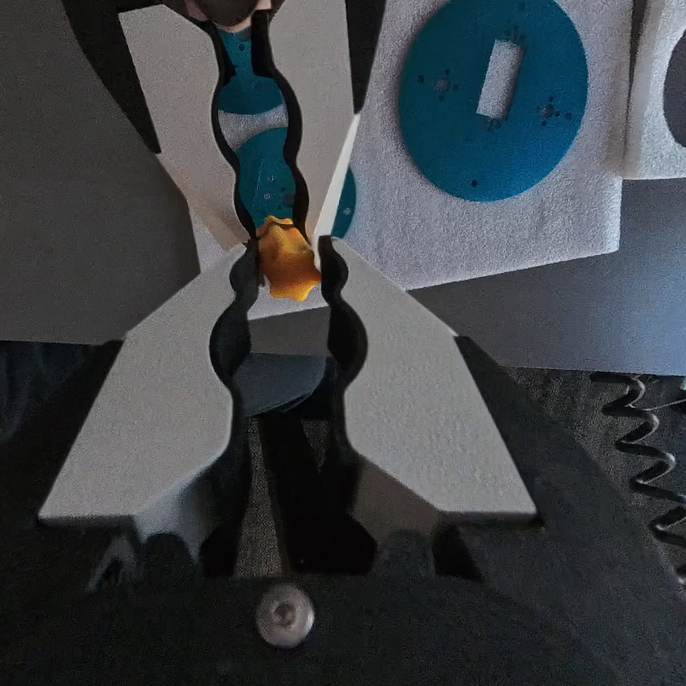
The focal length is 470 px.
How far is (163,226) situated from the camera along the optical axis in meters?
0.254

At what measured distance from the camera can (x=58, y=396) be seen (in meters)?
0.080

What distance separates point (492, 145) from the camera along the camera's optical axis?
0.934 ft

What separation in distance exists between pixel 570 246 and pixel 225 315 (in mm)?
293

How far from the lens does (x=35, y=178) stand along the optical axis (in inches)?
8.93

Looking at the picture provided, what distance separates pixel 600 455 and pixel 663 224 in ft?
4.030

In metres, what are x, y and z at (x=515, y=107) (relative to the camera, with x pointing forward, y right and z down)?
(0.280, 0.101, -0.144)

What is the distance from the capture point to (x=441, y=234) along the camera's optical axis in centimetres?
30.0

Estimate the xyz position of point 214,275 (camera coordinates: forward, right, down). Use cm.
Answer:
(11.1, -3.2, -1.7)

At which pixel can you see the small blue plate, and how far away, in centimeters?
(265,168), 25.1 centimeters

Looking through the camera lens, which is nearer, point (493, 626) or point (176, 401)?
point (493, 626)

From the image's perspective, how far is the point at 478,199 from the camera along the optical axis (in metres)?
0.294

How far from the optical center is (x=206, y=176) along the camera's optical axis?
0.147 m

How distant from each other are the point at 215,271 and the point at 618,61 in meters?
0.306

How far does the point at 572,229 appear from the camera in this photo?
12.69 inches

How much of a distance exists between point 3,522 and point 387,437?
0.055m

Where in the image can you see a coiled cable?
(668,515)
